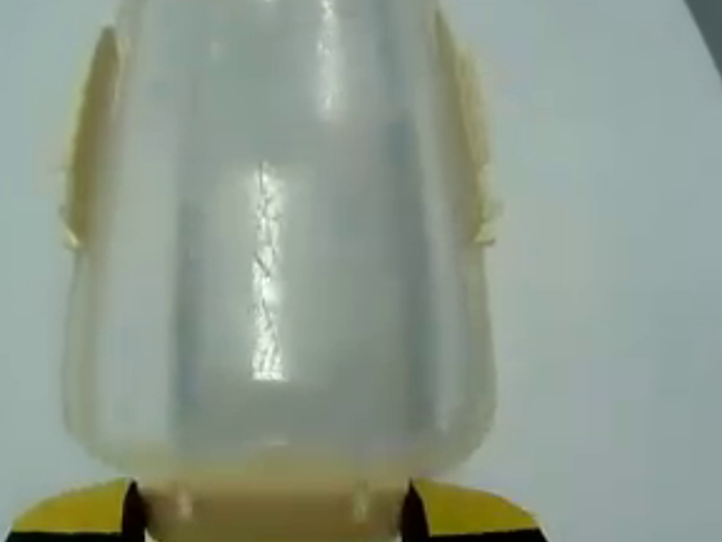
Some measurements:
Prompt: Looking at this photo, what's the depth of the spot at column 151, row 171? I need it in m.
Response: Maybe 0.204 m.

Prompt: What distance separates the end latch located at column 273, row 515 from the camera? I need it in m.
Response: About 0.111 m from the camera.

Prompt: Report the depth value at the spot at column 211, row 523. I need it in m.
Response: 0.109 m, roughly.

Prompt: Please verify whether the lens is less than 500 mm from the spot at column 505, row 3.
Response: Yep

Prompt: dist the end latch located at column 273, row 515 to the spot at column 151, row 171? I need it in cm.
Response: I'd say 15.1 cm.

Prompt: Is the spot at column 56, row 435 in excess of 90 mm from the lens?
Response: Yep

